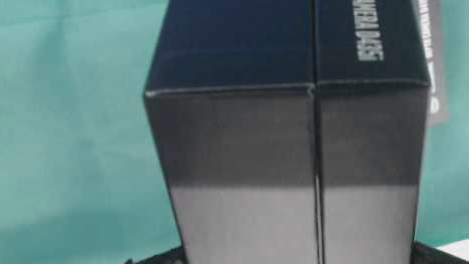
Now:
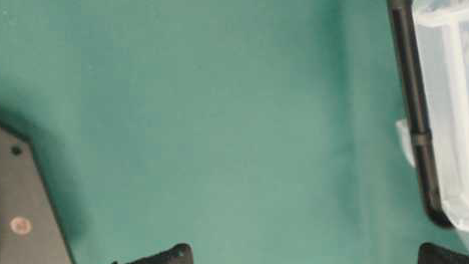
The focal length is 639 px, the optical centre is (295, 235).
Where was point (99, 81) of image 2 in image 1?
out of view
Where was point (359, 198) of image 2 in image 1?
out of view
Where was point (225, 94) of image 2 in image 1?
out of view
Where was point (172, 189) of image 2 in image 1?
out of view
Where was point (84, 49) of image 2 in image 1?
out of view
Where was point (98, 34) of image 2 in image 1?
out of view
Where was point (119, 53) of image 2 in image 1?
out of view
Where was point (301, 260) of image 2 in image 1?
out of view
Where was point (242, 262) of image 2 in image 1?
out of view
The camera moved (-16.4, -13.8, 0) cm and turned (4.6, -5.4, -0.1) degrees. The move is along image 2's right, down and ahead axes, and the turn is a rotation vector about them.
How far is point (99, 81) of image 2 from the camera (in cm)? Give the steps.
Same point in image 1: out of view, so can't triangulate
Depth ≈ 34.8 cm
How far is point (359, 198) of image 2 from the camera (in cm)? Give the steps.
Same point in image 1: out of view, so can't triangulate
Depth ≈ 40.1 cm
